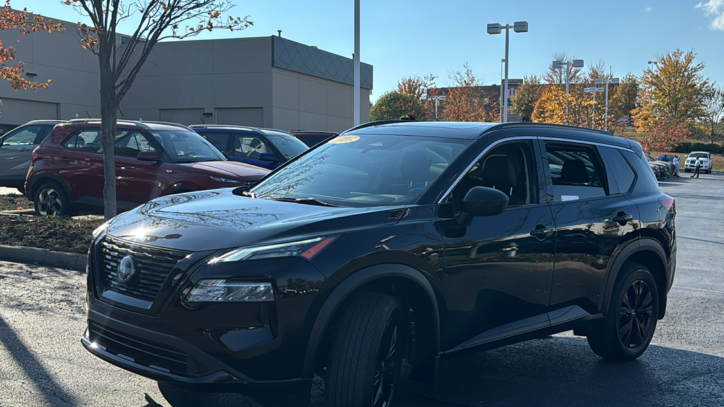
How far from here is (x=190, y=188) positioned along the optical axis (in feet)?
38.3

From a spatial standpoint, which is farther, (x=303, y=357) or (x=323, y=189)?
(x=323, y=189)

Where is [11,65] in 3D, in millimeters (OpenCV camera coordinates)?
(-14526, -5695, 32825)

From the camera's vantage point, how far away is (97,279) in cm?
431

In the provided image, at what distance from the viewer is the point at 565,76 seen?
210 ft

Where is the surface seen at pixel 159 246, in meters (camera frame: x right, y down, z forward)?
(-1.01, 0.22, 3.92)

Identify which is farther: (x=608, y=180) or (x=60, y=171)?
(x=60, y=171)

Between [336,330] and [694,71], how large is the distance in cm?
7859

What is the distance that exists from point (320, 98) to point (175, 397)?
3664 cm

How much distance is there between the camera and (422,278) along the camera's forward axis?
14.0 feet

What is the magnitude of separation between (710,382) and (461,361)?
1779 millimetres

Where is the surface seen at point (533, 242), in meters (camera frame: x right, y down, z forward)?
(1.11, 0.25, 5.01)

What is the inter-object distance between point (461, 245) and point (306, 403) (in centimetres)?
131

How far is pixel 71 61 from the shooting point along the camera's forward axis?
36890mm

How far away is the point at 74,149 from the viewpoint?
521 inches

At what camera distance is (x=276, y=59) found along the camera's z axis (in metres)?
35.9

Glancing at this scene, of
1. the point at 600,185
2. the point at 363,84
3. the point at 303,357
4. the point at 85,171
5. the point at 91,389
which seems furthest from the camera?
the point at 363,84

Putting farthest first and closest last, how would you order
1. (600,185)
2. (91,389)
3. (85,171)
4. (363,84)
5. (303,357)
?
(363,84) → (85,171) → (600,185) → (91,389) → (303,357)

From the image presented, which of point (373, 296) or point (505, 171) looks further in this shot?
point (505, 171)

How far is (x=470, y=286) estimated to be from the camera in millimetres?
4579

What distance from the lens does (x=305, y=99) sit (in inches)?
1548

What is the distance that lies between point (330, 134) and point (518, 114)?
200 ft

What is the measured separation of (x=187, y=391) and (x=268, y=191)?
4.48ft
